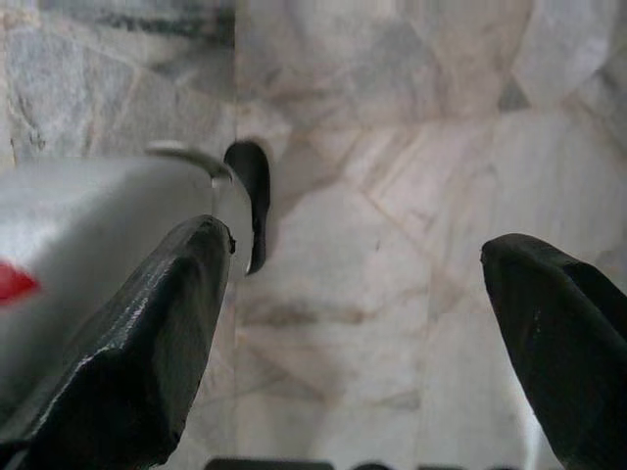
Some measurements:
How far away from the viewer does pixel (x=333, y=209) sit?
63.0 centimeters
distance camera pixel (x=542, y=51)
61.8 centimeters
which is deeper pixel (x=612, y=401) or pixel (x=373, y=380)
Pixel (x=373, y=380)
how far pixel (x=536, y=144) from pixel (x=373, y=380)
48.6 centimeters
Estimate how far from the lens pixel (x=415, y=329) is.
68.6 centimeters
Taking depth into account, what's the distance between pixel (x=380, y=388) and pixel (x=333, y=209)?
33.5 centimeters
Determine the distance from pixel (x=612, y=401) to pixel (x=542, y=51).
71.3 centimeters
For this image, determine the depth of pixel (x=536, y=144).
64.4 centimeters
